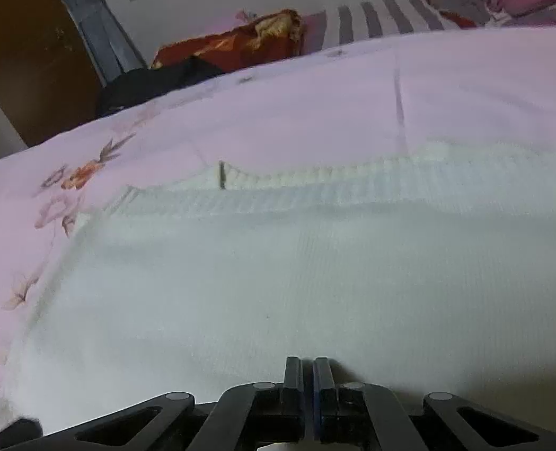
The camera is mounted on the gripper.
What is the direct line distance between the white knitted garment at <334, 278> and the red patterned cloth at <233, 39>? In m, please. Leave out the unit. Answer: 1.231
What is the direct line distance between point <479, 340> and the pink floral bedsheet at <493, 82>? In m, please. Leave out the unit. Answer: 0.240
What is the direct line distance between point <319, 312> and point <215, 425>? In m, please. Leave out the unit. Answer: 0.117
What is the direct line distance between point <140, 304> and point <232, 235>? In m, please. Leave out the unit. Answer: 0.073
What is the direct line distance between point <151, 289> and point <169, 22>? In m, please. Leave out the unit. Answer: 1.800
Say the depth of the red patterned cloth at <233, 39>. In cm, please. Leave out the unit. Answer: 122.2
